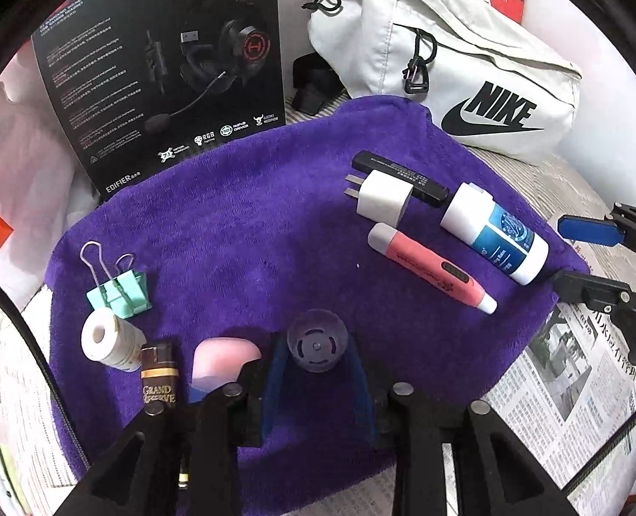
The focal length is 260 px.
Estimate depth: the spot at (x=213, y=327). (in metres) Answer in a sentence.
The estimated depth of the spot at (x=213, y=327) from the camera is 0.130 m.
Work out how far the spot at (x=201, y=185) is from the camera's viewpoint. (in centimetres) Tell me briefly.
The depth of the spot at (x=201, y=185) is 17.4 cm.
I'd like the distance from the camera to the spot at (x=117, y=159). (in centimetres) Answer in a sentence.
Seen from the camera, the spot at (x=117, y=159) lies at a depth of 17.4 cm.
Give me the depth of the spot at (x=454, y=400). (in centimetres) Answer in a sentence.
The spot at (x=454, y=400) lies at roughly 10.3 cm from the camera.
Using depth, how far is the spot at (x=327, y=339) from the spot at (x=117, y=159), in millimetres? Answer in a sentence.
The direct distance between the spot at (x=327, y=339) and the spot at (x=117, y=159) works out to 237 mm.
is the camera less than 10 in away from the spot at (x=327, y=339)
Yes
